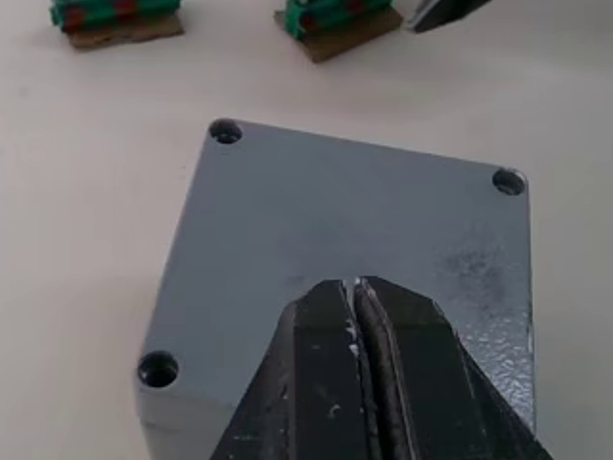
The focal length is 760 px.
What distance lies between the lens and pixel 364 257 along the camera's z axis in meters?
0.148

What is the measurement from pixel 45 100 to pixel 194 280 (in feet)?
0.408

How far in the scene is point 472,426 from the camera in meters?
0.064

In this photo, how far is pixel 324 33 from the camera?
0.858ft

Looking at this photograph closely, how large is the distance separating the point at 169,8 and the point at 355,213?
14.0 cm

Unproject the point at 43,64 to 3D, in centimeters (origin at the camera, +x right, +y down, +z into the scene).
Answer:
(-8.8, -5.5, 24.6)

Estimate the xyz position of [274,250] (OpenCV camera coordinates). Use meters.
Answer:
(-0.006, 0.004, 0.148)

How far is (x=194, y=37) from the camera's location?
10.30 inches

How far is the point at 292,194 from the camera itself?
15.7cm

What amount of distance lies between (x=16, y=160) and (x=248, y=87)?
0.255 ft

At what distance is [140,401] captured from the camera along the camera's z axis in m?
0.131

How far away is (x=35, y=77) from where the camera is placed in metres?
0.242

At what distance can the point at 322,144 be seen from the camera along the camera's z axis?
0.166m

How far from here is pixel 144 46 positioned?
0.256m

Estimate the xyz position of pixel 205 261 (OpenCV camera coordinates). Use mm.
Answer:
(-20, 6, 144)
